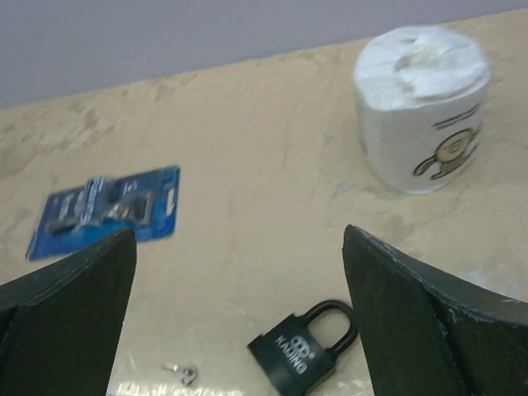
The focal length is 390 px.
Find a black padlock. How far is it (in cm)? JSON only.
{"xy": [294, 360], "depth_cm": 29.5}
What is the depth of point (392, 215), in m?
0.369
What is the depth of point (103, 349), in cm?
11.4
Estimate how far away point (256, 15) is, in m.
0.526
